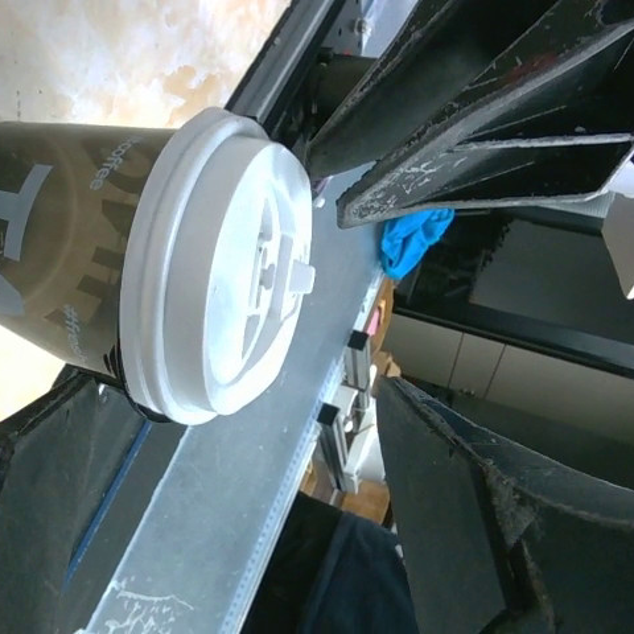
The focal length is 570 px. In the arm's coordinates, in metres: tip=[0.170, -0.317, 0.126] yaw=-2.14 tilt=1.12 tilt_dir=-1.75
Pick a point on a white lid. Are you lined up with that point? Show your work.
White lid: pixel (219, 276)
Where the gripper would land if lowered straight down: (225, 388)
Error right in the picture ~ -0.003 m
Error up in the picture ~ 0.033 m
Picture right, in the arm's axes = (cos(yaw), sin(yaw)) = (cos(-2.14), sin(-2.14)) = (-0.539, -0.842)
Picture up, in the arm's axes = (-sin(yaw), cos(yaw)) = (0.842, -0.539)
Move = error right * picture right + error up * picture up = -0.003 * (-0.539, -0.842) + 0.033 * (0.842, -0.539) = (0.029, -0.015) m
New position = tip + move = (0.170, -0.317) + (0.029, -0.015) = (0.199, -0.332) m
Length of the move = sqrt(0.029**2 + (-0.015)**2) = 0.033 m
Lined up (within 0.02 m)? 0.033 >= 0.02, so no
